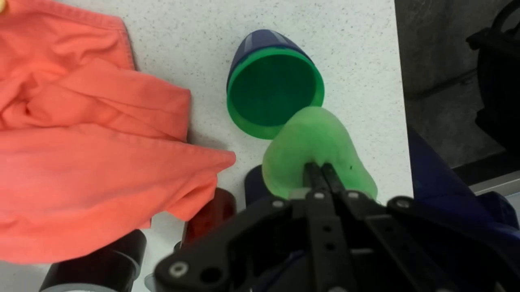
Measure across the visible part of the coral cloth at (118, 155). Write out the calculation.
Physical span ≈ 22.4 cm
Endpoints: (118, 17), (118, 239)
Span in pixels = 239 - 17 = 222 px
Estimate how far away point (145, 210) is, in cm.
32.5
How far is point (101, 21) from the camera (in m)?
0.26
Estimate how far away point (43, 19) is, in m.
0.24
